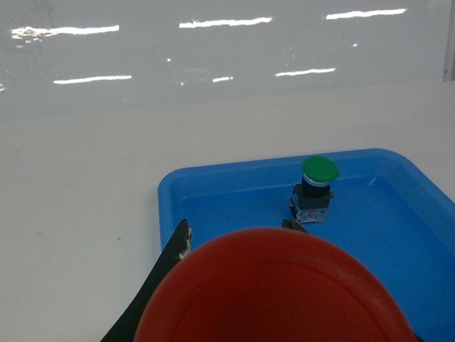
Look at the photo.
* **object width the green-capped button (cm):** 3.8
